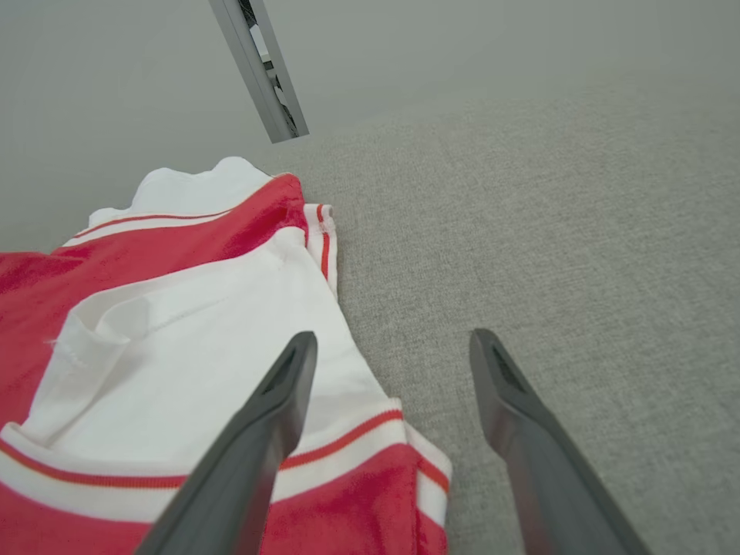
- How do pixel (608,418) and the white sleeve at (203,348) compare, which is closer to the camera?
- I'd say pixel (608,418).
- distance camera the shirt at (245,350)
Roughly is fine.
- About 16 cm.
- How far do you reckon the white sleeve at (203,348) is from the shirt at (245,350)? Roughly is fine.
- Best guess: 2 cm.
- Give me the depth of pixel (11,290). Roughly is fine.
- The depth is 22 cm.
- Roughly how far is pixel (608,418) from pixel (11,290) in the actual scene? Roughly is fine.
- Best guess: 30 cm.
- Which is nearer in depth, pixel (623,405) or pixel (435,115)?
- That's pixel (623,405).
